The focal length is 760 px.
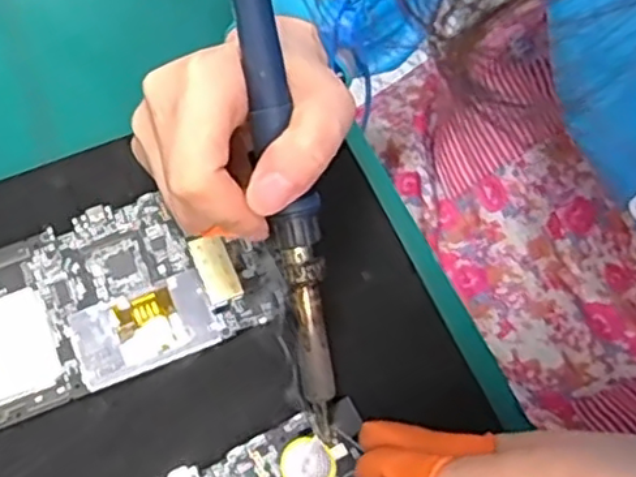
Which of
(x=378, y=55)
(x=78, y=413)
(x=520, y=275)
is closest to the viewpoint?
(x=78, y=413)

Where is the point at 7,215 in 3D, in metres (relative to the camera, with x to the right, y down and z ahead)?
(-0.137, -0.010, 0.323)

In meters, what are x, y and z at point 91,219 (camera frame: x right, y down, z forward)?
(-0.098, -0.008, 0.323)

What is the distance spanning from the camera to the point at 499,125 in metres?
0.47

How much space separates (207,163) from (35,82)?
0.19m

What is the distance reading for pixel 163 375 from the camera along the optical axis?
0.985 ft

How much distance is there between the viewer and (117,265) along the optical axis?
0.32 m

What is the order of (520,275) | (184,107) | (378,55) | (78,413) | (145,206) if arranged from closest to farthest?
(184,107)
(78,413)
(145,206)
(378,55)
(520,275)

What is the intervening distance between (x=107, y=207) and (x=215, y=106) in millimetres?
98

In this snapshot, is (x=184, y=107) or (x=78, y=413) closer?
(x=184, y=107)

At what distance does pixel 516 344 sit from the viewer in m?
0.47

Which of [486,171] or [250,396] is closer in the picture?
[250,396]

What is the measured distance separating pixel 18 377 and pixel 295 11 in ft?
0.64

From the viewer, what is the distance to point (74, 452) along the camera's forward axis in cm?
28.3

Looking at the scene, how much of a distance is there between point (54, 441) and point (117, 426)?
0.03 meters

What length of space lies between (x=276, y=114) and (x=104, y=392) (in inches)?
5.11

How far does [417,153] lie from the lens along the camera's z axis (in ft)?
1.67

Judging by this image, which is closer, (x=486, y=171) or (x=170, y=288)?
(x=170, y=288)

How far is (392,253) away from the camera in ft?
1.12

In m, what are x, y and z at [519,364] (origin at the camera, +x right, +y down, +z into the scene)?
(0.114, 0.071, 0.465)

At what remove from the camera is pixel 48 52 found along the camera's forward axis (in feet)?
1.28

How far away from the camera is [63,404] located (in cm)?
29.5
